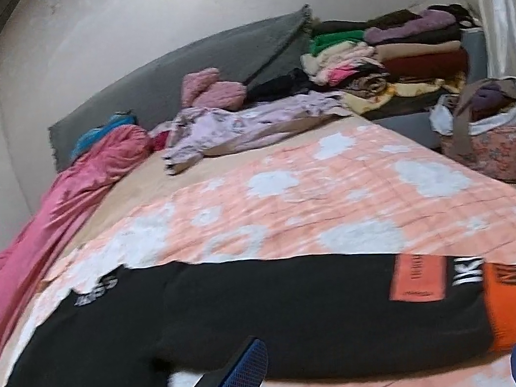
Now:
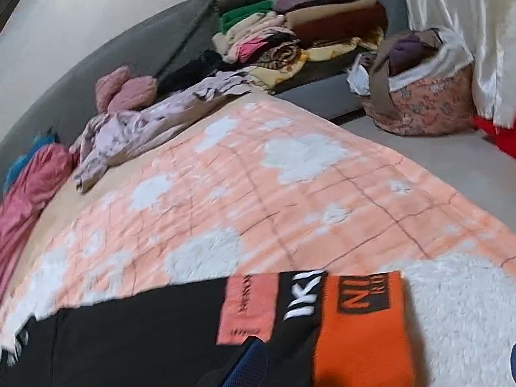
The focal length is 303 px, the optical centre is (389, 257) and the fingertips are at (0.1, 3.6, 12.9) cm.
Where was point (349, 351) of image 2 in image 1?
[511, 304]
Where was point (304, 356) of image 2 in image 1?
[478, 306]
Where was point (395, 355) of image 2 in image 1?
out of view
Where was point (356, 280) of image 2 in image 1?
[504, 266]
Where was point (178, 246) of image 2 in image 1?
[330, 228]
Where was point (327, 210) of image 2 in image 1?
[471, 220]
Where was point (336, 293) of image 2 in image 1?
[492, 272]
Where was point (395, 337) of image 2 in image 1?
out of view
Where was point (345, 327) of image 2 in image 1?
[504, 291]
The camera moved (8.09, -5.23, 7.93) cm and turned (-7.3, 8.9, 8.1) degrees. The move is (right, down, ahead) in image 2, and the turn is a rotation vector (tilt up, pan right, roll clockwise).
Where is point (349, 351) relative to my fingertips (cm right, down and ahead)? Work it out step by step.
Match in image 1: (511, 304)
Lens distortion: too large to triangulate
Depth ≈ 14.9 cm
Right of the camera ≈ -2.1 cm
Down from the camera ≈ 4.8 cm
From the fingertips = (right, down, depth) - fingertips = (-2.1, 4.8, 14.9) - (0.1, 3.6, 12.9) = (-2.2, 1.2, 2.0) cm
Between the fingers? no
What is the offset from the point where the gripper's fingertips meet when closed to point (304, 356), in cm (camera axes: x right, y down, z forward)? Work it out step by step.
Match in image 1: (478, 306)
Lens distortion: too large to triangulate
Depth ≈ 15.3 cm
Right of the camera ≈ -4.6 cm
Down from the camera ≈ 5.4 cm
From the fingertips = (right, down, depth) - fingertips = (-4.6, 5.4, 15.3) - (0.1, 3.6, 12.9) = (-4.7, 1.8, 2.4) cm
Between the fingers? no
